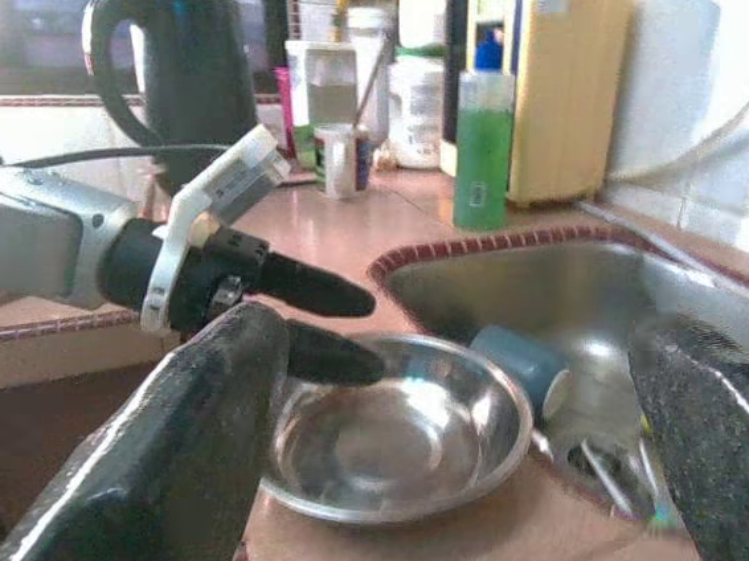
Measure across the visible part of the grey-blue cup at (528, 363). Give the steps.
True span ≈ 10.1 cm
Opposite edges: (495, 326), (563, 402)
Span in the image = √((563 - 495)² + (402 - 326)²) = 102 px
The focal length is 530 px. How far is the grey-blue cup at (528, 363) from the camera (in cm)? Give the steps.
Depth = focal length · true span / span in the image = 530 · 10.1 / 102 = 52.5 cm
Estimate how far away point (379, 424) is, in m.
0.293
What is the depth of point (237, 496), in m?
0.077
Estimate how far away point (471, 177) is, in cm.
57.8
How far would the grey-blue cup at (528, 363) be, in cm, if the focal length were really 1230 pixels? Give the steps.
Depth = focal length · true span / span in the image = 1230 · 10.1 / 102 = 121.8 cm
